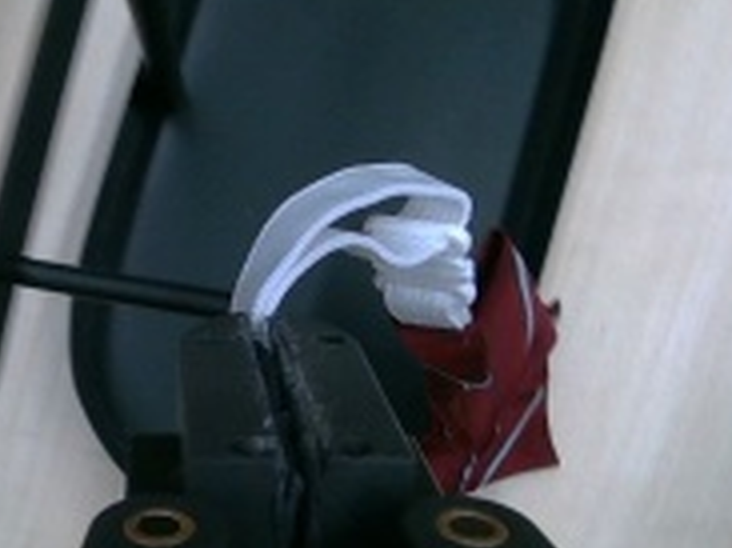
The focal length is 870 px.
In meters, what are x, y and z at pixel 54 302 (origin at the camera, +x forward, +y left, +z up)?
(0.319, 0.119, -0.010)

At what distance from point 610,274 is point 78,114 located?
0.686 ft

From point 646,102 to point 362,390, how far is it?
28.9 centimetres

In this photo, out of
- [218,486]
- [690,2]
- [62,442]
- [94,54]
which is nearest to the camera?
[218,486]

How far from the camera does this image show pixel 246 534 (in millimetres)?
78

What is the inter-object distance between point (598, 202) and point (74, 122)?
0.200 meters

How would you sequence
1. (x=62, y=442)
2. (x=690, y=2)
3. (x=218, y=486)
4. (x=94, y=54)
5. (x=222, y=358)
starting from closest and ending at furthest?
(x=218, y=486)
(x=222, y=358)
(x=62, y=442)
(x=94, y=54)
(x=690, y=2)

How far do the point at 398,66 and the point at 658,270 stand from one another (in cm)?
12.1

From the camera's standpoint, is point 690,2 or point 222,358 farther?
point 690,2

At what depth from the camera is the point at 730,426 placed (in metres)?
0.338

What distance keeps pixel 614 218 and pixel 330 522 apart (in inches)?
11.21

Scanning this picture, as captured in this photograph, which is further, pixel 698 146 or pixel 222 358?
pixel 698 146

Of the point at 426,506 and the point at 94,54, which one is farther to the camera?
the point at 94,54

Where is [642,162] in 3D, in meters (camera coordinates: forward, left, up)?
(0.349, -0.098, 0.040)

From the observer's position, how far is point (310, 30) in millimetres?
342

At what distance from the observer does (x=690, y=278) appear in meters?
0.345

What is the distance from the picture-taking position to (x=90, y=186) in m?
0.327

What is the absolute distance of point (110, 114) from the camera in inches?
13.06

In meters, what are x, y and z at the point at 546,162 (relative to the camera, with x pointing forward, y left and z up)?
(0.344, -0.064, 0.041)

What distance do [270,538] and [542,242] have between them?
268 millimetres

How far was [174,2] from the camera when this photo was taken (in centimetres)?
33.6

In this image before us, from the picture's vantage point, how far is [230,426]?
8.3 cm

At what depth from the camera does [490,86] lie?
0.346 meters
